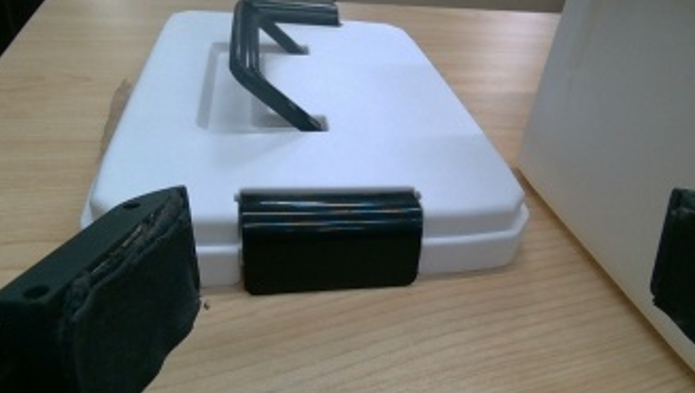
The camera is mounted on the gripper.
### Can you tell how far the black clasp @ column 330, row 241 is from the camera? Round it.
Somewhere near 17 centimetres.

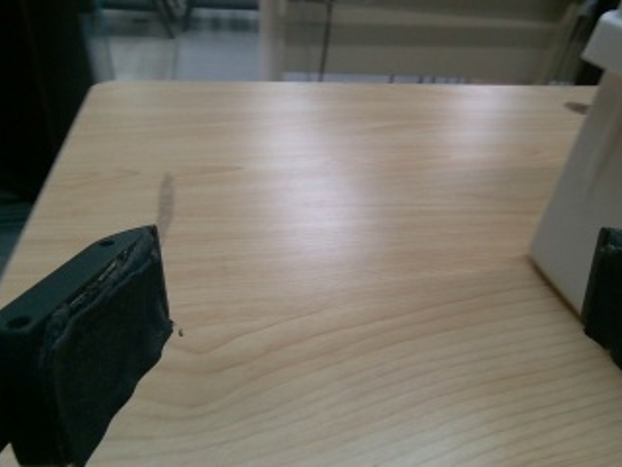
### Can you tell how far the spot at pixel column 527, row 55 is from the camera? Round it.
Somewhere near 165 centimetres.

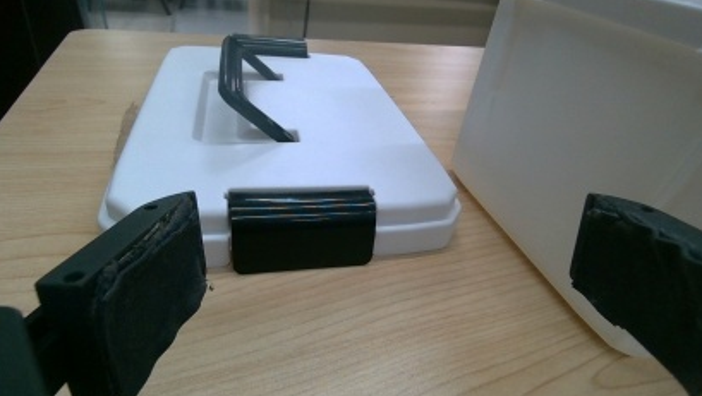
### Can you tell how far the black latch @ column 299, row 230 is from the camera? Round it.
Somewhere near 17 centimetres.

